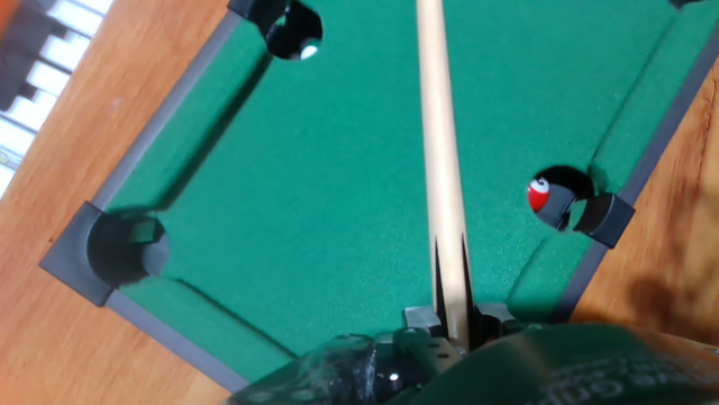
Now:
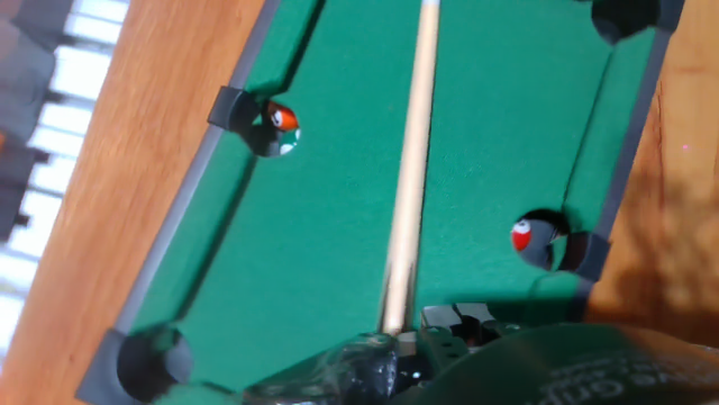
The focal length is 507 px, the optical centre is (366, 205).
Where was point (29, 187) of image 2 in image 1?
[40, 58]
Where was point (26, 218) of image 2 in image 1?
[31, 89]
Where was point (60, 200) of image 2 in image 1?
[67, 77]
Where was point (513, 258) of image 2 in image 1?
[526, 211]
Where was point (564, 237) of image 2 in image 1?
[584, 200]
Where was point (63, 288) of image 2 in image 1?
[55, 166]
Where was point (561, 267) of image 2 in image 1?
[576, 227]
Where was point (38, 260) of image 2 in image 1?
[36, 133]
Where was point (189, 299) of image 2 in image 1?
[175, 190]
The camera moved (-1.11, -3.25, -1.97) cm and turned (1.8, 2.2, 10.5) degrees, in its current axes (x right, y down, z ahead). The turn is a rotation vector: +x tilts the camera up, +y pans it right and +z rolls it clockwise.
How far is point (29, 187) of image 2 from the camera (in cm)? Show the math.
Match in image 1: (40, 58)
Lens distortion: small
Corrected for the turn = (40, 58) rotated by (-1.8, -2.2, -10.5) degrees = (-6, 136)
Parallax in y = 136 - 187 = -51 px
Pixels from centre = 136 - 205 = -69 px
Depth = (focal length * move down - pixels from centre * move ahead) / parallax = (507 * (-3.25) - (-69) * (-1.97)) / (-51) = (-1647.75 - 135.93) / (-51) = -1783.68 / (-51) = 35.0 cm
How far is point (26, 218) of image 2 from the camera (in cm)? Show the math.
Match in image 1: (31, 89)
Lens distortion: small
Corrected for the turn = (31, 89) rotated by (-1.8, -2.2, -10.5) degrees = (-11, 169)
Parallax in y = 169 - 218 = -49 px
Pixels from centre = 169 - 205 = -36 px
Depth = (focal length * move down - pixels from centre * move ahead) / parallax = (507 * (-3.25) - (-36) * (-1.97)) / (-49) = (-1647.75 - 70.92) / (-49) = -1718.67 / (-49) = 35.1 cm
